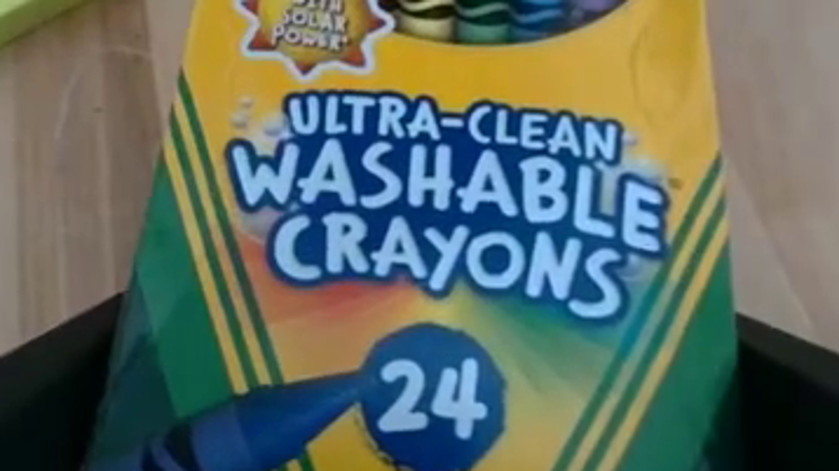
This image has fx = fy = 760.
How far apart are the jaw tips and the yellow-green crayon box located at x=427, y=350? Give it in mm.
Estimated at 26 millimetres.

